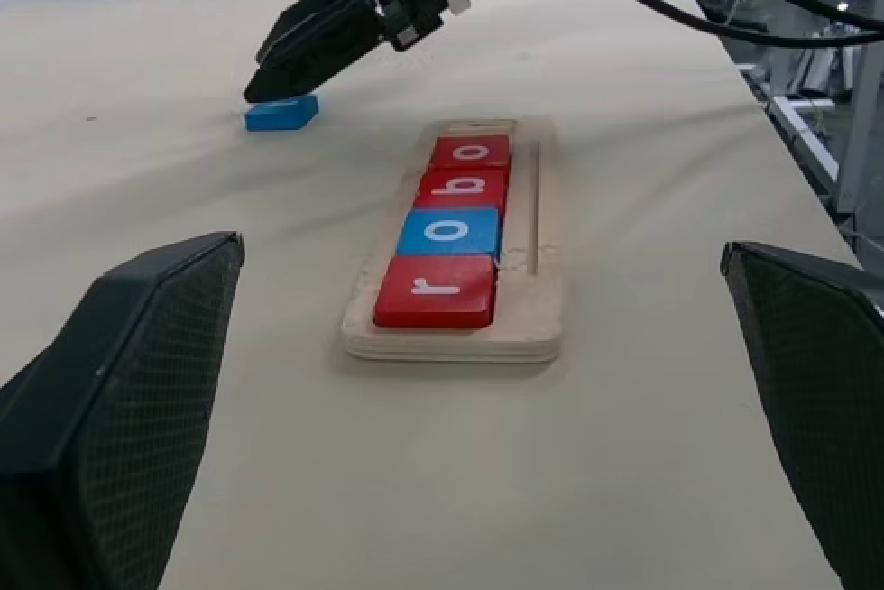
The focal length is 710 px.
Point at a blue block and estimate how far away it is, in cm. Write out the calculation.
Position in the image: (435, 231)
Edges: (403, 231), (498, 231)
Size in pixels = 498 − 403 = 95 px
Real size ≈ 3.2 cm
Depth = focal length × real size / size in pixels = 710 × 3.2 / 95 = 23.9 cm
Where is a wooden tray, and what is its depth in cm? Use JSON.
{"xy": [524, 334], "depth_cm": 19.0}
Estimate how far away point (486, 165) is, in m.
0.279
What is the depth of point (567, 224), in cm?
25.5
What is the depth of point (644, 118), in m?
0.330
